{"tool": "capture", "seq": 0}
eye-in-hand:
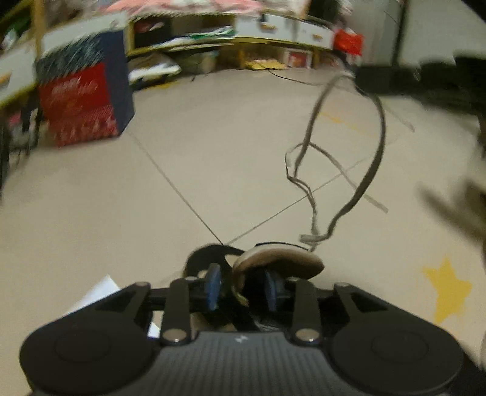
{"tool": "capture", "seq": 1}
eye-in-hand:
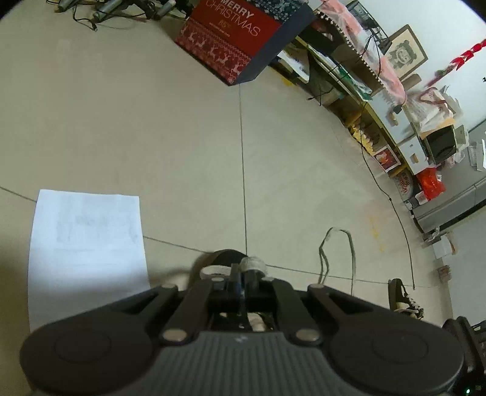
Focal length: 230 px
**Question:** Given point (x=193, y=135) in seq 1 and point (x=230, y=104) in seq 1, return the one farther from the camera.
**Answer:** Point (x=230, y=104) in seq 1.

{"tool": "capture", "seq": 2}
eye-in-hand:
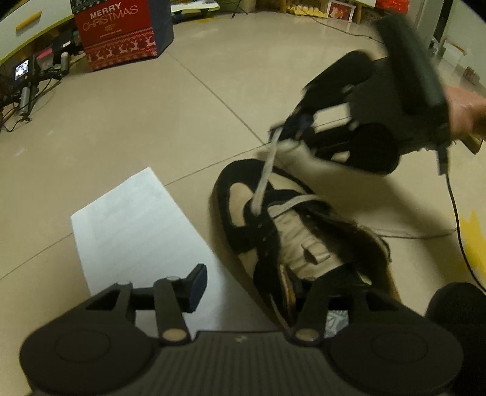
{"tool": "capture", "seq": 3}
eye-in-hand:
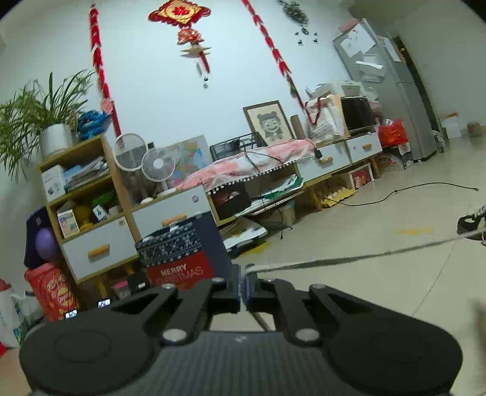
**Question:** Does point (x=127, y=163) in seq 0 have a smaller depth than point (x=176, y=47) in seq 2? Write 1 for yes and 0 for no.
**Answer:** 1

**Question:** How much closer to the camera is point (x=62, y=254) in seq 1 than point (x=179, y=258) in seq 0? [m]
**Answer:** 0.131 m.

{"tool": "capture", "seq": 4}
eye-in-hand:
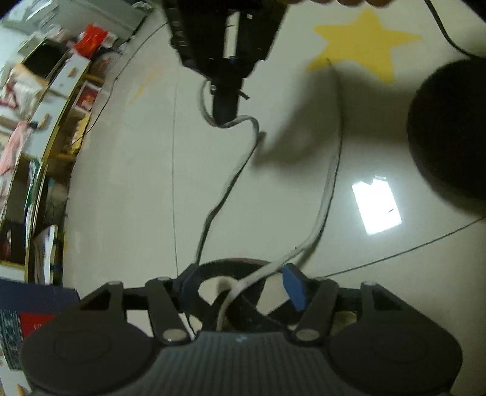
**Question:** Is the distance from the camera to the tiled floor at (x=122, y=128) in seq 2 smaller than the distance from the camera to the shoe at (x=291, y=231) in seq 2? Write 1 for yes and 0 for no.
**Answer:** 0

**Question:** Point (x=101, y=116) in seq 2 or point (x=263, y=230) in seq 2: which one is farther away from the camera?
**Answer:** Point (x=101, y=116) in seq 2.

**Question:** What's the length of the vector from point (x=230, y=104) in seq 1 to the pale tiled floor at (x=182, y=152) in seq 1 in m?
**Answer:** 0.230 m.

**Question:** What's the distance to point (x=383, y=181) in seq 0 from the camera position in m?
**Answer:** 0.472 m.

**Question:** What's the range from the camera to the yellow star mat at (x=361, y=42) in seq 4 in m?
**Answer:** 0.214 m.

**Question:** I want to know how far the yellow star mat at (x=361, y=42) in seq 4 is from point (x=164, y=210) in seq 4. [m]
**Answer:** 0.405 m.

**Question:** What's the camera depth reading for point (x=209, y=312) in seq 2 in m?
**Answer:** 0.187 m.

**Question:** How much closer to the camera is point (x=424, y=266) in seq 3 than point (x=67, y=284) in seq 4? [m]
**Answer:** 0.250 m.

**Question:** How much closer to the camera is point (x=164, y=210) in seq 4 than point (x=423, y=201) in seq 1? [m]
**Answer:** 1.233 m.

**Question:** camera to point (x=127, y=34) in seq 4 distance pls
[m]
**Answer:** 1.353 m.

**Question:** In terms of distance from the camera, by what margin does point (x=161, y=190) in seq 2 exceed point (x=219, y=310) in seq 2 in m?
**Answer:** 0.066 m.

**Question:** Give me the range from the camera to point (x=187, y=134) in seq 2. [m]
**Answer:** 0.305 m.

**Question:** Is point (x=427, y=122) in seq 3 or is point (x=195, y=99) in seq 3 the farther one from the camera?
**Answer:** Point (x=427, y=122) in seq 3.

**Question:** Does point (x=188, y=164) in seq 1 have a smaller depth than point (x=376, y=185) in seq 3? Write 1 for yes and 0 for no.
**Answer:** 1

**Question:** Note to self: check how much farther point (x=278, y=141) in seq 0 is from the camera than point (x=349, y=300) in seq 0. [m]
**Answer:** 0.465 m.

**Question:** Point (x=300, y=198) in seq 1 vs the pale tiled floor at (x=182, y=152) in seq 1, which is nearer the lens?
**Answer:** The pale tiled floor at (x=182, y=152) in seq 1.

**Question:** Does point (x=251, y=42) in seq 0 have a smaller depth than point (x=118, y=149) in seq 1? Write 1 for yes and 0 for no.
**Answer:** 0

